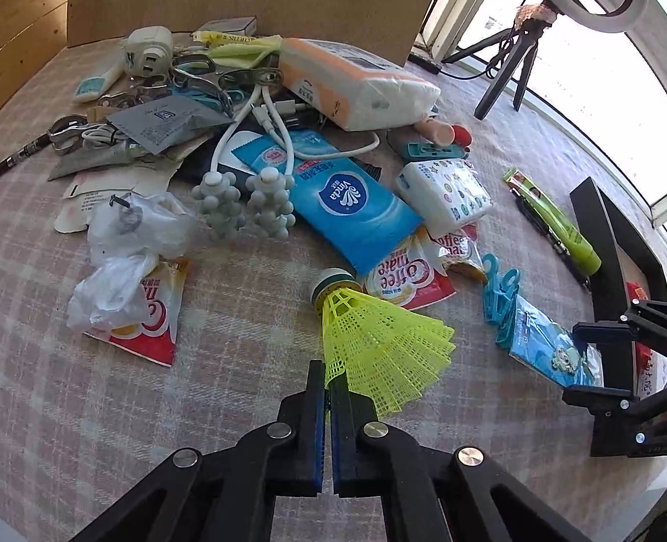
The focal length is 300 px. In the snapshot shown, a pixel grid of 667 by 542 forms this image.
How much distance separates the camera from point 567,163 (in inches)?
15.15

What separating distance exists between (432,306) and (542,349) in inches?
3.52

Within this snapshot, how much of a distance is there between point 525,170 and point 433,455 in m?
0.371

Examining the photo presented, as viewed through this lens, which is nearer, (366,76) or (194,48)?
(366,76)

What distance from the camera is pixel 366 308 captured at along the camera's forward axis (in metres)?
0.137

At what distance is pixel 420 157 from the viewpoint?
22.7cm

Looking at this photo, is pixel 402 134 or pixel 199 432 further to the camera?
pixel 402 134

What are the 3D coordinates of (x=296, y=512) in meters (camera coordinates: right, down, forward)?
(-0.019, 0.124, 0.119)

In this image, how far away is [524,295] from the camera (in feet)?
0.720

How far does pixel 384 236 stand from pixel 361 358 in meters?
0.081

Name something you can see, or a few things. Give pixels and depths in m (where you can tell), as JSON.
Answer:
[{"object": "large tissue pack", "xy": [358, 84], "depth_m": 0.161}, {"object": "cardboard box", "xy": [229, 26]}, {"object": "massager", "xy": [269, 197], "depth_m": 0.135}, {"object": "yellow shuttlecock", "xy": [373, 335]}, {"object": "black container", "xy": [614, 271]}]

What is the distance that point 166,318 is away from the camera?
0.465 ft

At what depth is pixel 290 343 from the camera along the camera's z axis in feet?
0.520

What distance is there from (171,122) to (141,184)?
0.047 metres

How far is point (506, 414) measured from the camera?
171mm

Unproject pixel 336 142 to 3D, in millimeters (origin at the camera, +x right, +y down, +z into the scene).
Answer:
(3, -104, 229)

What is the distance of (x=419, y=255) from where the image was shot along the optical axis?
0.633 feet

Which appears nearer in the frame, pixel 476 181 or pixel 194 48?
pixel 476 181
